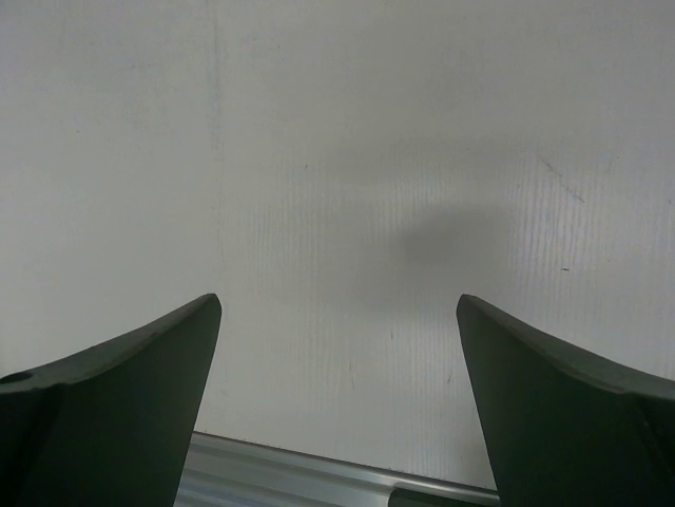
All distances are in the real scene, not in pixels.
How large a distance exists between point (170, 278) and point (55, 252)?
0.515 feet

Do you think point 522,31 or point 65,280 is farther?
point 65,280

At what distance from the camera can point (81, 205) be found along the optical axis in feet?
1.413

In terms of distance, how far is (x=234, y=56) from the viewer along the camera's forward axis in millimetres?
355

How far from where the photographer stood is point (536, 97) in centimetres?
28.6

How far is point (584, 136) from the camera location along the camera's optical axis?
27.9 cm

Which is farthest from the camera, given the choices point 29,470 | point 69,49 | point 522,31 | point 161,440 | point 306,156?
point 69,49

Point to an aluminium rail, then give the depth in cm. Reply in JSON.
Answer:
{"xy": [316, 481], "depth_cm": 37.7}

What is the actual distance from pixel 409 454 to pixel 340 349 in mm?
106

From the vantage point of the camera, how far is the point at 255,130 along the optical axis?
35.7cm

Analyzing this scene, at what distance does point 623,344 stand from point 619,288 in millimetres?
40

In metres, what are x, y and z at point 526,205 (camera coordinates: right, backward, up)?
(0.136, -0.295, 0.039)

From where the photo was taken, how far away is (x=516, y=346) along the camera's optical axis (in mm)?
101

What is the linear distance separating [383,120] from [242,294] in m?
0.196

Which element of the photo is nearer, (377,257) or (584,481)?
(584,481)

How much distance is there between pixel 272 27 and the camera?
1.119 feet

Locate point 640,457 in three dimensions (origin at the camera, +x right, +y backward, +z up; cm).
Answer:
(4.4, -6.0, -2.9)

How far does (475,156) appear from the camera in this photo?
0.303m
